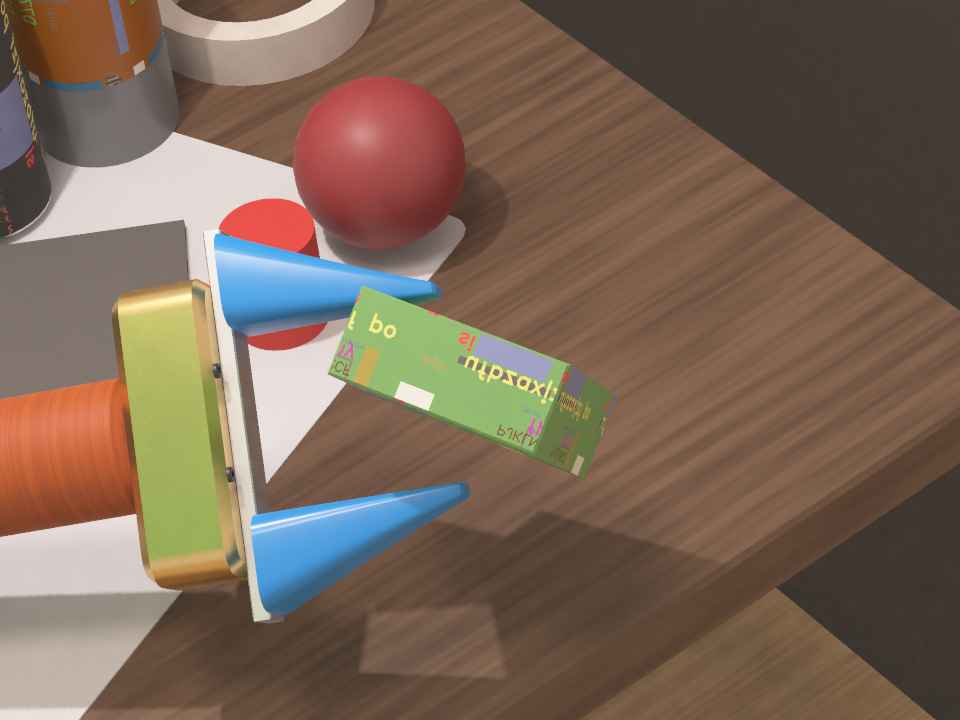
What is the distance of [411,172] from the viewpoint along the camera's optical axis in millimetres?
1135

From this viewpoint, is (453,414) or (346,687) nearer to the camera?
(453,414)

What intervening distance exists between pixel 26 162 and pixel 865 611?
0.737m

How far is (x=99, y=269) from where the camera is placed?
3.869 ft

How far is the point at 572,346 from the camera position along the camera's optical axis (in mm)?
1131

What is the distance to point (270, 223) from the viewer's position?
3.700 feet

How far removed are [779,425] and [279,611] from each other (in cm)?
21.8

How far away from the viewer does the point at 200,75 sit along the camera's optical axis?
1265 millimetres

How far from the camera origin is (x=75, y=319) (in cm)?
116.0

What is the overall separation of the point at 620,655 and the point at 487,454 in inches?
4.03

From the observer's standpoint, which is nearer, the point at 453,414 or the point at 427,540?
the point at 453,414

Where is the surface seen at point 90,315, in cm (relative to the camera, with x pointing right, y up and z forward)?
(-15.0, 1.7, 116.1)

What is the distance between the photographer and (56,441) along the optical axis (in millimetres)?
973

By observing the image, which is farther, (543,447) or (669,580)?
(669,580)

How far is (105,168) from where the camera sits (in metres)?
1.230

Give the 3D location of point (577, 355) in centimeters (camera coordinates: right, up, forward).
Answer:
(3.6, 0.2, 112.8)

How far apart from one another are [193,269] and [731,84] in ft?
1.607
